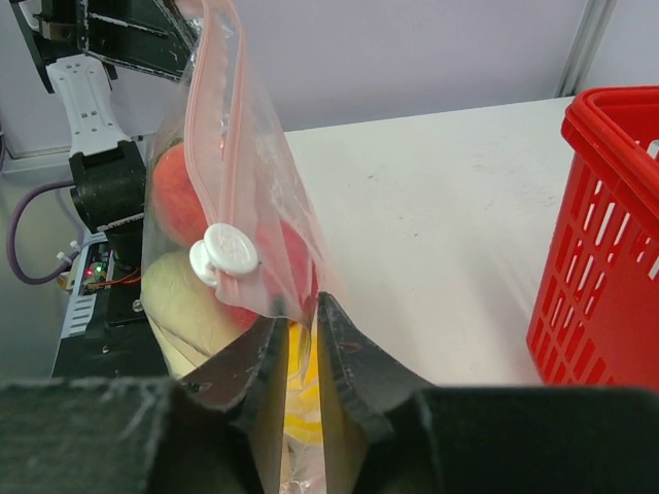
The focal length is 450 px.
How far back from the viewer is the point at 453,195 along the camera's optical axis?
61.0cm

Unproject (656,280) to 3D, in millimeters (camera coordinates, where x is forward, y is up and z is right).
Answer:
(236, -17, 168)

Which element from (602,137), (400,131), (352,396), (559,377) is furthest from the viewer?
(400,131)

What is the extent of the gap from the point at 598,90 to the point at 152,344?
0.42m

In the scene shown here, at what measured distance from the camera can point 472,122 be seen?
755 millimetres

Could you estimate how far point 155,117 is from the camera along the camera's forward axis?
735 millimetres

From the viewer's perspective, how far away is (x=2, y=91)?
0.63 meters

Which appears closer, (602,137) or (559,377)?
(602,137)

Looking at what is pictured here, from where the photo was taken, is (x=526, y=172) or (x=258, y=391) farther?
(x=526, y=172)

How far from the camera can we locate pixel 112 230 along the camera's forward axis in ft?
1.46

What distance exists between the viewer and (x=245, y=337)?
0.10 meters

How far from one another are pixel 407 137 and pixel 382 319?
372mm

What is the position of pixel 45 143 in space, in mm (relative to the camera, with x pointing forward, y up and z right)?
(700, 170, -465)

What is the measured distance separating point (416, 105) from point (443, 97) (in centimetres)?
5.0

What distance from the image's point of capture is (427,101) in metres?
0.82

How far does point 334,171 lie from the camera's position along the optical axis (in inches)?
25.69

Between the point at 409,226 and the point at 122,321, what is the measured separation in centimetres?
35.0

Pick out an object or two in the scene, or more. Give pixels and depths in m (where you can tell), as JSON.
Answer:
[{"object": "white radish", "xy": [177, 305]}, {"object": "white slider", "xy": [223, 256], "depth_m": 0.134}]
